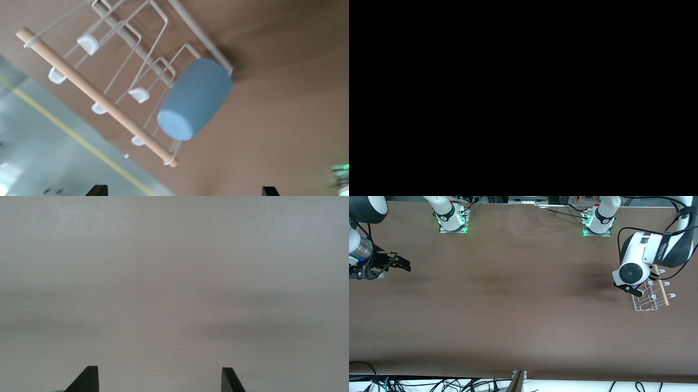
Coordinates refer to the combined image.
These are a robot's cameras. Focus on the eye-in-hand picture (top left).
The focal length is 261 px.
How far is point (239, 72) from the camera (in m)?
0.439
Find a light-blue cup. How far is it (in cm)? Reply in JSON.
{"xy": [194, 99], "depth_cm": 33.2}
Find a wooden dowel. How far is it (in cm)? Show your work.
Pixel: (92, 96)
Edges: (19, 31), (177, 163)
Size in the image = √((177 - 19)² + (163 - 31)²) = 206 px
Real size ≈ 24.9 cm
Distance from the camera = focal length × real size / size in the image = 261 × 24.9 / 206 = 31.5 cm
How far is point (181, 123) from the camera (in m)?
0.325
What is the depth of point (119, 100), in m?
0.574
